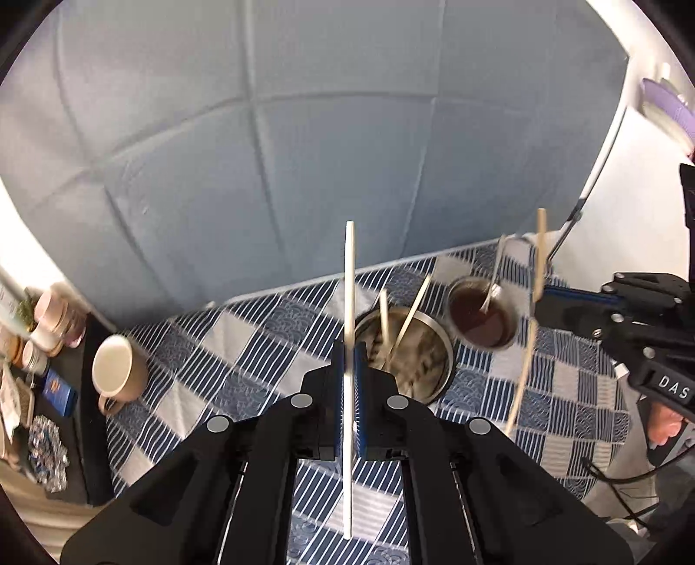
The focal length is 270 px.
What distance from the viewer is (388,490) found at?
27.5 centimetres

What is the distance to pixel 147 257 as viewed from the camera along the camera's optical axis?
295 millimetres

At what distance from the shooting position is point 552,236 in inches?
24.80

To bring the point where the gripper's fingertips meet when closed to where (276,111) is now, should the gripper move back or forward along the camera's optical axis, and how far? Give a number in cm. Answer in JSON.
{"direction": "forward", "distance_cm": 8.8}

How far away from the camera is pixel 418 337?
25.9 centimetres

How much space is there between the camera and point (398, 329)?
261 millimetres

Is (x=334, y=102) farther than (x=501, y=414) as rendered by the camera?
No

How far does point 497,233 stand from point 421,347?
0.43m

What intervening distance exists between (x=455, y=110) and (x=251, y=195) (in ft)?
0.91

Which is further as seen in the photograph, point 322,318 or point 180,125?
point 322,318

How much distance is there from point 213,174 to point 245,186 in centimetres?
4.1

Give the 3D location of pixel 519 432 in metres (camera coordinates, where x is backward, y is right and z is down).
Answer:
(-0.312, 0.272, 0.237)

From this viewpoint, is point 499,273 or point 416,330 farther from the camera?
point 499,273

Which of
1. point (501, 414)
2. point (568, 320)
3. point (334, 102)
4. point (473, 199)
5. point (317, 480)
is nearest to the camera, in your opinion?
point (568, 320)

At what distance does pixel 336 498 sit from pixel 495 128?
1.851 ft

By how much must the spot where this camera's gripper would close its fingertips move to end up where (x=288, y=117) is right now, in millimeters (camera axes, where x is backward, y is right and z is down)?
(-98, -61, -204)

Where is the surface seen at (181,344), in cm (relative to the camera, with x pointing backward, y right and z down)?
(-37.9, -28.4, 10.3)

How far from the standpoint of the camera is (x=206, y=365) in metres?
0.36

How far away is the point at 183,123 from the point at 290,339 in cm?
33.4

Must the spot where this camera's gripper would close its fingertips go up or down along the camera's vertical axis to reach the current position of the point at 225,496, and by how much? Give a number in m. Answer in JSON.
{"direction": "down", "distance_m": 0.020}

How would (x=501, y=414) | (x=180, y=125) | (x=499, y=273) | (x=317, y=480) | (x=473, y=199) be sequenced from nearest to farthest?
(x=180, y=125) → (x=317, y=480) → (x=501, y=414) → (x=473, y=199) → (x=499, y=273)

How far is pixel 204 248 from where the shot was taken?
325 millimetres

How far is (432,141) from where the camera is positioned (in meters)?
0.30

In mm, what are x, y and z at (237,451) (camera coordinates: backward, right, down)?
(-61, -32, 49)

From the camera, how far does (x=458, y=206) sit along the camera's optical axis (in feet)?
1.39

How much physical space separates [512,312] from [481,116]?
1.082 feet

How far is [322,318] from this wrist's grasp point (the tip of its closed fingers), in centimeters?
30.4
